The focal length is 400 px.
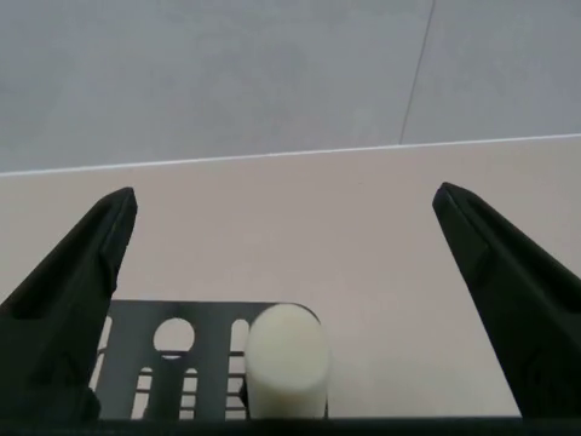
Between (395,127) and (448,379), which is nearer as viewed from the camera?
(448,379)

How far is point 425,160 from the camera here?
0.60 meters

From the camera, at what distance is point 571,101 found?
0.59 m

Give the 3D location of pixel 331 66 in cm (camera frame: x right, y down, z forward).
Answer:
(5.0, -19.6, 51.8)

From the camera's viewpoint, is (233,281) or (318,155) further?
(318,155)

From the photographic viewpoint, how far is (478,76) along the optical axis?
548 millimetres

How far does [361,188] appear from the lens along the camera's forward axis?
0.55 metres

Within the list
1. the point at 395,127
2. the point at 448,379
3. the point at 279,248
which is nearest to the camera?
the point at 448,379

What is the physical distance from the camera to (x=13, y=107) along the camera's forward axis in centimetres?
50.4

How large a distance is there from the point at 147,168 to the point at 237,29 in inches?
9.45

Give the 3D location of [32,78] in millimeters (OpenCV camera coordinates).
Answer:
(-332, -180, 482)

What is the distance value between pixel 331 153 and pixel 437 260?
0.769 feet

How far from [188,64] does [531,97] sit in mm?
474

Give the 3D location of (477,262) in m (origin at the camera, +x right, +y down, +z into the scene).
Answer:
(0.051, 0.012, 0.114)

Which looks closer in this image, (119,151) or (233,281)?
(233,281)

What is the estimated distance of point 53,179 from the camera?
559 millimetres

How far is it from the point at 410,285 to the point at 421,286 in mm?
11

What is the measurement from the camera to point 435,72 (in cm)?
53.8

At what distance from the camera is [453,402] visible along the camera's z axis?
1.123ft

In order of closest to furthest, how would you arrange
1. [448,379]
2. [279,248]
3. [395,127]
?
[448,379], [279,248], [395,127]

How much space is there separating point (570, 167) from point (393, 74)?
292 mm

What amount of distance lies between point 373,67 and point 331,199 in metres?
0.18

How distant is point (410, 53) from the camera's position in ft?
1.70
